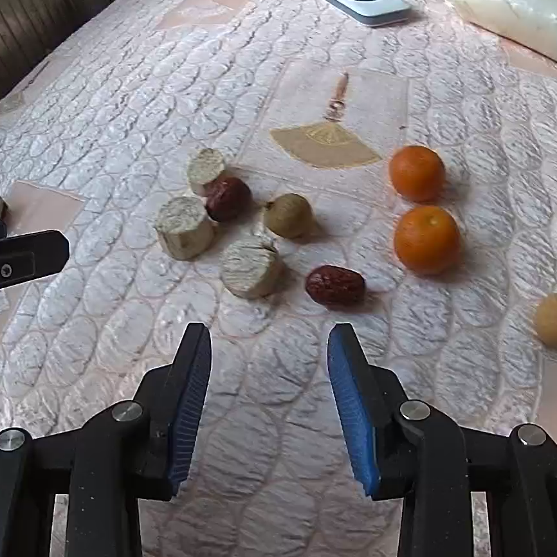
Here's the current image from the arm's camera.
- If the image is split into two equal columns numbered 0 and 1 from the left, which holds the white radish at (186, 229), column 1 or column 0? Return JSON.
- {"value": "column 0"}
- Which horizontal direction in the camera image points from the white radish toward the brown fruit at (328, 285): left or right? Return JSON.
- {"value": "right"}
